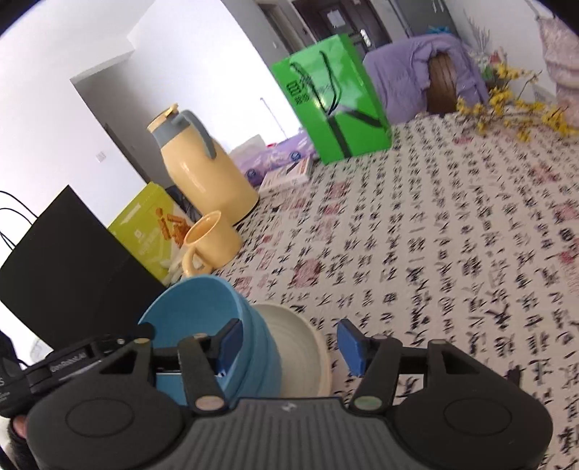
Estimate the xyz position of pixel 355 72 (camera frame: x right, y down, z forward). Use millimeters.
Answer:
(129, -373, 424)

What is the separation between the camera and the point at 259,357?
18.3 cm

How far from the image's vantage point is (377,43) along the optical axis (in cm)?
314.2

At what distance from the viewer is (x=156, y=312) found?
0.831 ft

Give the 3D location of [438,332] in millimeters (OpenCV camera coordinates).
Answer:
(143, 69, 227)

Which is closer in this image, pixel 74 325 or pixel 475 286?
pixel 475 286

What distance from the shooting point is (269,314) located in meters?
0.32

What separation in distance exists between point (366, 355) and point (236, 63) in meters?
3.06

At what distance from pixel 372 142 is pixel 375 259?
13.05 inches

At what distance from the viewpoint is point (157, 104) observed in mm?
2816

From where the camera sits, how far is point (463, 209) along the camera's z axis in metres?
0.31

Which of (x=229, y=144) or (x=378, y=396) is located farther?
(x=229, y=144)

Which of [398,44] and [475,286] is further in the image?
[398,44]

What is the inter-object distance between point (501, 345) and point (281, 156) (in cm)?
63.9

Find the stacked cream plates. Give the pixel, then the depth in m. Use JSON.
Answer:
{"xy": [300, 347], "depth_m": 0.279}

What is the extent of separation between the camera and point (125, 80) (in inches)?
100.49

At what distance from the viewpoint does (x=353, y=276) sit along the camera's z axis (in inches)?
13.20

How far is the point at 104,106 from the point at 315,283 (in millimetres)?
4611
